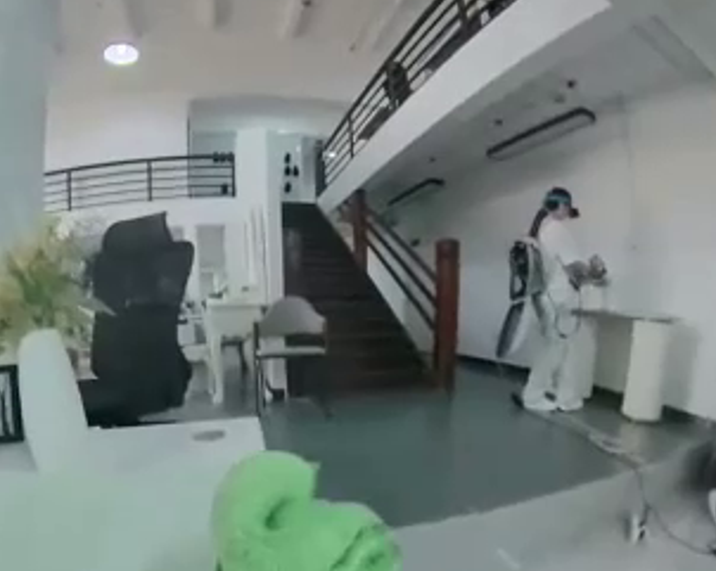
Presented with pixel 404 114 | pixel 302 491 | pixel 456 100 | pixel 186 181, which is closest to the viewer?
pixel 302 491

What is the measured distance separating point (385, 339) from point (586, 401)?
6.079 feet

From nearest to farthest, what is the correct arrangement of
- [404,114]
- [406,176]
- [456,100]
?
1. [456,100]
2. [404,114]
3. [406,176]

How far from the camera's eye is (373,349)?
327.5 centimetres

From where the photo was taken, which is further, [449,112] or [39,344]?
[449,112]

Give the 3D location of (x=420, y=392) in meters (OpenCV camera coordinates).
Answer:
(0.541, 0.858, 2.902)

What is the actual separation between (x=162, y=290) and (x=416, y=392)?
2185 millimetres

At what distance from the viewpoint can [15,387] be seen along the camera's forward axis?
1.562 feet

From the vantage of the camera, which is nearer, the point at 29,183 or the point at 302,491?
the point at 302,491

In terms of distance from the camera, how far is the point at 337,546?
0.256 feet

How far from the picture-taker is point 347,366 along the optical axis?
299.9cm

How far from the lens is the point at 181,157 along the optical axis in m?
5.527

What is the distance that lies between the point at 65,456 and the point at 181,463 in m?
0.162

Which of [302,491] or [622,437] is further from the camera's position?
[622,437]

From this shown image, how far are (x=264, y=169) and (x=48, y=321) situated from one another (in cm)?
252.0

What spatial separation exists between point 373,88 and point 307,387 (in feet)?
13.094

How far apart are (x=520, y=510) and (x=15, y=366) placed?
1.593 m

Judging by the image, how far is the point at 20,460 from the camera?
370 millimetres

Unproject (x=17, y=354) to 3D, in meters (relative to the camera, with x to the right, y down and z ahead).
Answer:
(-0.382, 0.046, 0.298)

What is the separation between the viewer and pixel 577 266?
264.3 centimetres

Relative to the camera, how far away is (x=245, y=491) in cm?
8.8

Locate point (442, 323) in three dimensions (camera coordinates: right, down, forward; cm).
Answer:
(70.6, 29.6, 304.3)

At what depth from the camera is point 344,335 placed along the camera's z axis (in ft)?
11.030
